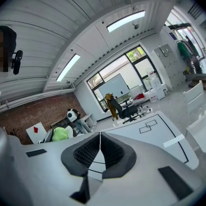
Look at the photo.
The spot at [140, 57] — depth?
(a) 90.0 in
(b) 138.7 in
(a)

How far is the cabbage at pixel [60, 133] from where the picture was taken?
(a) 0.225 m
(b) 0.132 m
(a)

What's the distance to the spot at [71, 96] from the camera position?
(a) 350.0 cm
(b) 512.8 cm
(a)

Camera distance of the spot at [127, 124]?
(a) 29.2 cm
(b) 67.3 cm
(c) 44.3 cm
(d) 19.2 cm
(b)

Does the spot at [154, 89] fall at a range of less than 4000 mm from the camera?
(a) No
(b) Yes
(b)

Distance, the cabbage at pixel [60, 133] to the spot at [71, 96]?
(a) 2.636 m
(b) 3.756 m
(b)

